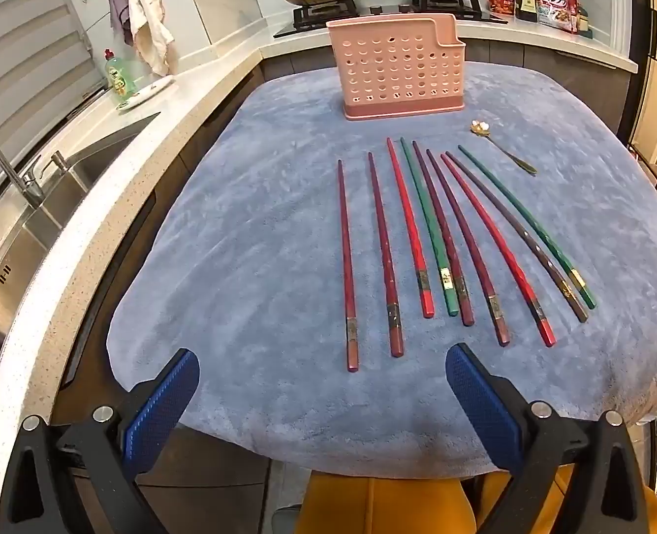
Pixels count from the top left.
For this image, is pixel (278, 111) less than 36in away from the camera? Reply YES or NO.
YES

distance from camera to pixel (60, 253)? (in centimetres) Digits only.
27.2

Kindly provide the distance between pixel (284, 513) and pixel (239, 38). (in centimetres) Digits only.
130.8

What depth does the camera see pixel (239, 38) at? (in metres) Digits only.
0.824

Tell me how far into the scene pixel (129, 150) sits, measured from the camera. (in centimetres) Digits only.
40.6

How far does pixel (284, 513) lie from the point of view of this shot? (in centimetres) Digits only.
34.1

